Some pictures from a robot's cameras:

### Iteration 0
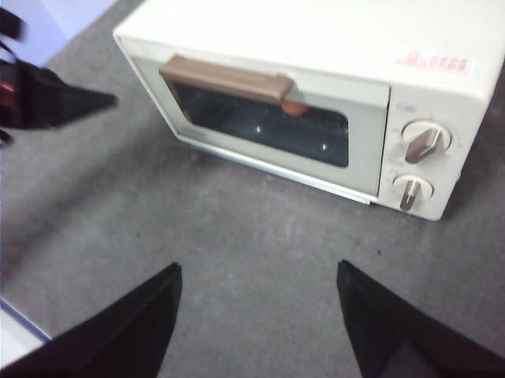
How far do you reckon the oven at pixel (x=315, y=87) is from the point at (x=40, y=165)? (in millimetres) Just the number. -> 499

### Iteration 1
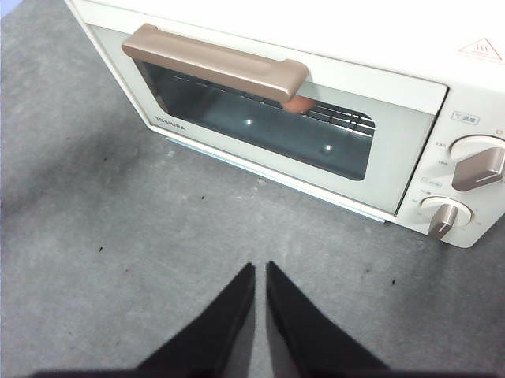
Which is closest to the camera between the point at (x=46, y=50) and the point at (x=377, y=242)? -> point at (x=377, y=242)
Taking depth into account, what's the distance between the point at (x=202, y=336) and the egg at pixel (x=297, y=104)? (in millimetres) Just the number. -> 217
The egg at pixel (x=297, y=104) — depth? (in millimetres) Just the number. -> 267

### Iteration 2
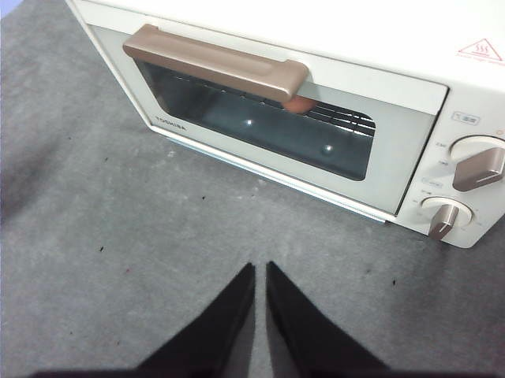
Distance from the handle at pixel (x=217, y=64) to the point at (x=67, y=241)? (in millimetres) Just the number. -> 288
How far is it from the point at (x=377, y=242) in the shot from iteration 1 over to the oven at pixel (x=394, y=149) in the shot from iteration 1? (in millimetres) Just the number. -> 130
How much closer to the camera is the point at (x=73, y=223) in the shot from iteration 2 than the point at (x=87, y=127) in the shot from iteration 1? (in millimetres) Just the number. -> 73
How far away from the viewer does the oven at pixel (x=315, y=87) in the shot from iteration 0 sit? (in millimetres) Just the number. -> 299
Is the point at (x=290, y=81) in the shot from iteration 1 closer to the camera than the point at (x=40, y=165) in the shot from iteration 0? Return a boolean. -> true
